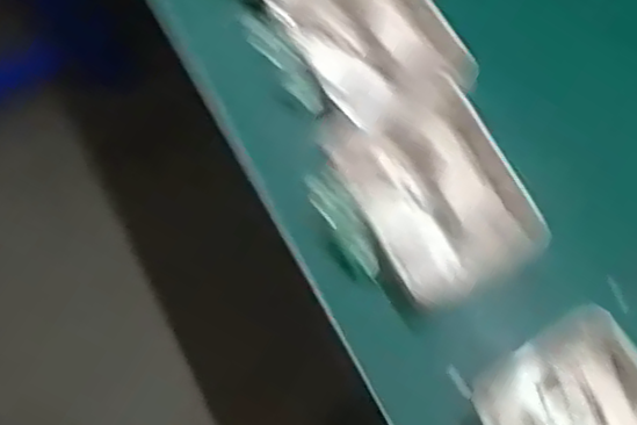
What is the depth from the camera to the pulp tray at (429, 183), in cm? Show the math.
Opposite edges: (339, 112), (454, 304)
Actual size across the line of sight ~ 15.1 cm
Size in pixels = sqrt((454 - 339)**2 + (304 - 112)**2) = 224 px
Focal length ~ 810 px
Distance from the camera = focal length * actual size / size in pixels = 810 * 15.1 / 224 = 54.6 cm
